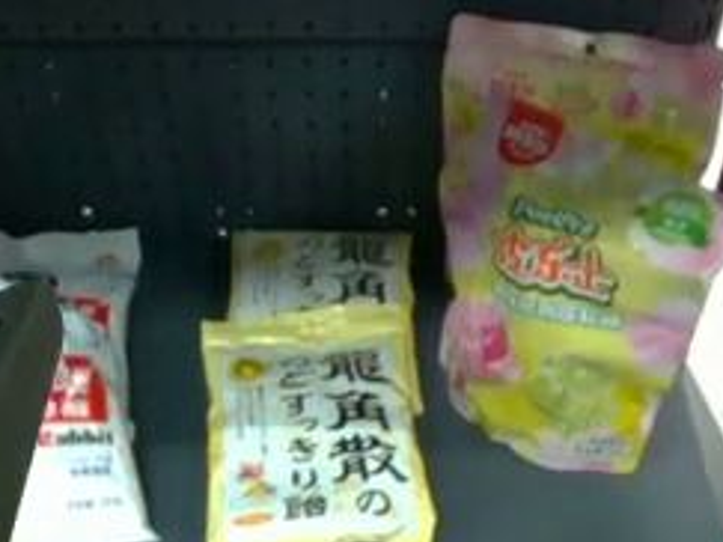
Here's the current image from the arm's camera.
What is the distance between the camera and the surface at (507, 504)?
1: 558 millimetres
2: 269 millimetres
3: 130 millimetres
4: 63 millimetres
1

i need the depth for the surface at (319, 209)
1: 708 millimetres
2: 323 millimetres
1

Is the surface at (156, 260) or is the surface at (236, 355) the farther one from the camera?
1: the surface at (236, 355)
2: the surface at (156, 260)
2

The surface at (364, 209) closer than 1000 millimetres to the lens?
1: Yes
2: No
1

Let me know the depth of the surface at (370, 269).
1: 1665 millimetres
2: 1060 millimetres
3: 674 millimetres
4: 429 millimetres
3

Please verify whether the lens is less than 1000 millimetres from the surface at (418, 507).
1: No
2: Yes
2

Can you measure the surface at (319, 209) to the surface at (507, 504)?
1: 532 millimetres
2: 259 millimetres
2

